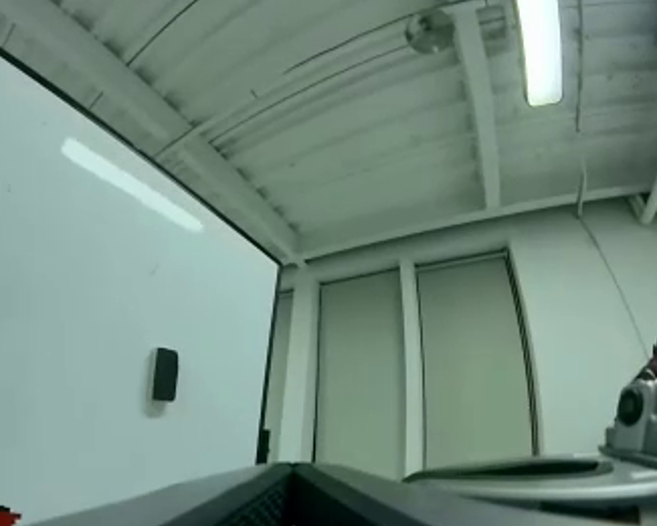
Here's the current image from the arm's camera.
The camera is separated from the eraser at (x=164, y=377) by 0.489 m.
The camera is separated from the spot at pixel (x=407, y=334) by 1.873 m.
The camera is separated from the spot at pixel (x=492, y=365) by 1.662 m.
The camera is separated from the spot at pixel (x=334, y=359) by 2.079 m.
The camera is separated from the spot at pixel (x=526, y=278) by 1.719 m.
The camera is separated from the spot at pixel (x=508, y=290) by 1.840 m.
